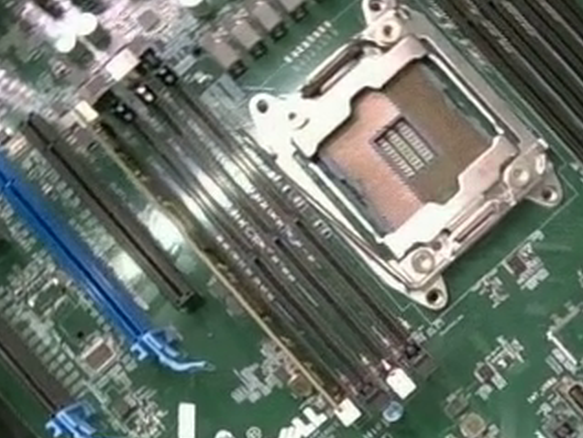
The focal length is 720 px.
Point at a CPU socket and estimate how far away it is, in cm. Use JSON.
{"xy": [396, 138], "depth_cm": 26.3}
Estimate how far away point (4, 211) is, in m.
0.269
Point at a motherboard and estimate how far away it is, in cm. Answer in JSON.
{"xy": [257, 248], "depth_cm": 26.4}
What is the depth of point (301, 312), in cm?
26.1
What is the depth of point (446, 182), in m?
0.261
